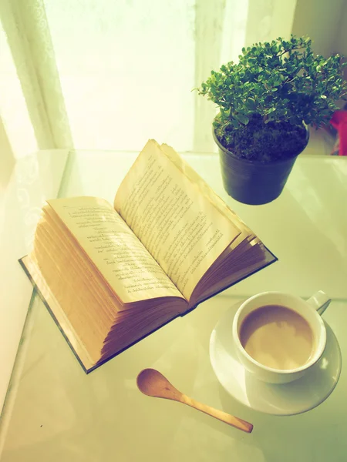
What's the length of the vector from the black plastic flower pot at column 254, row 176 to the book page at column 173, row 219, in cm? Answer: 13.0
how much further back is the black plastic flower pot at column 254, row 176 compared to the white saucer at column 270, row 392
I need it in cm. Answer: 12.1
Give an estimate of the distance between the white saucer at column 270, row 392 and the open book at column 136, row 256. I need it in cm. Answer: 21.3
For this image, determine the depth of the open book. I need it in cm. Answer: 77.9
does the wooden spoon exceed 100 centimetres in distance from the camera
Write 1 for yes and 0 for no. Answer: 0
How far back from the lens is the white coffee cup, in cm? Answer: 74.6
